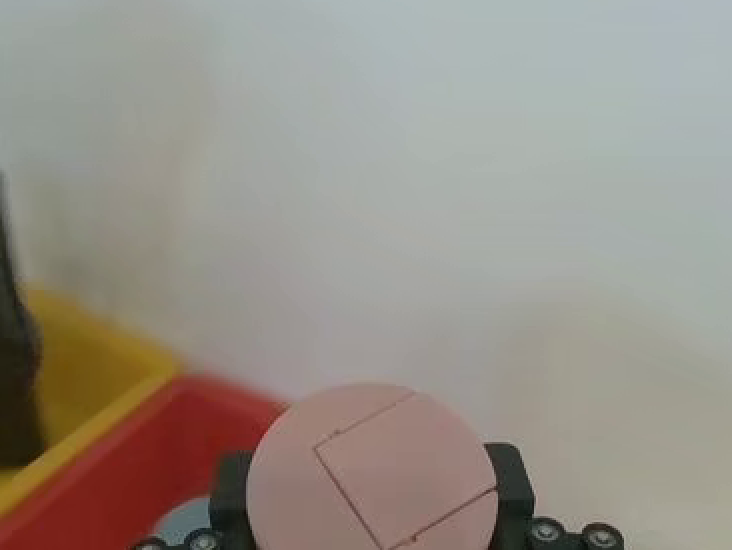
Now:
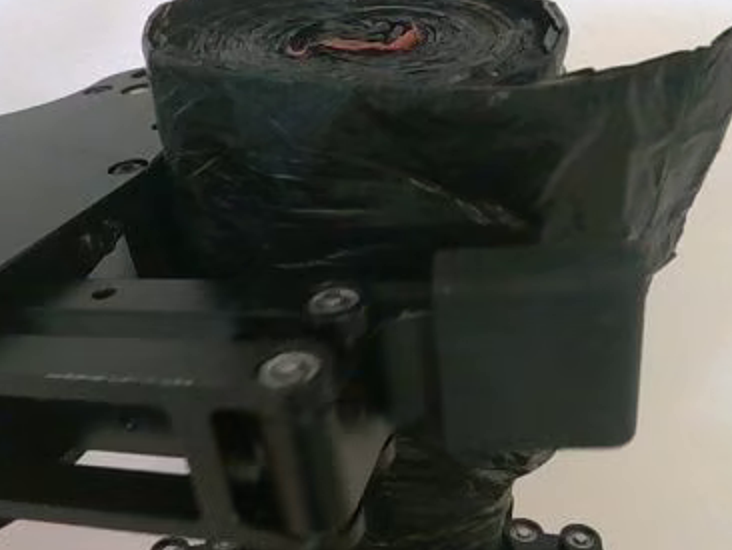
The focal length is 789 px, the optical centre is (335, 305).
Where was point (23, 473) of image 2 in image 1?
moved
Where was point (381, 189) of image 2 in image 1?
moved
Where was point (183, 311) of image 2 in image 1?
on the gripper
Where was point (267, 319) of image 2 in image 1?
on the gripper
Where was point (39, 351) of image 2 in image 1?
on the gripper
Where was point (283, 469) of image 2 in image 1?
on the gripper
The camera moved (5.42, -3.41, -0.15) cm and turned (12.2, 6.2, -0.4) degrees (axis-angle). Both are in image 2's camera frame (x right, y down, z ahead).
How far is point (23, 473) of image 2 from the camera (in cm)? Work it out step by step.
Same point in image 1: it moved, so can't triangulate
Depth by eye ≈ 9.3 cm
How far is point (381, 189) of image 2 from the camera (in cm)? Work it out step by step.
Same point in image 1: it moved, so can't triangulate
Depth by eye ≈ 8.5 cm
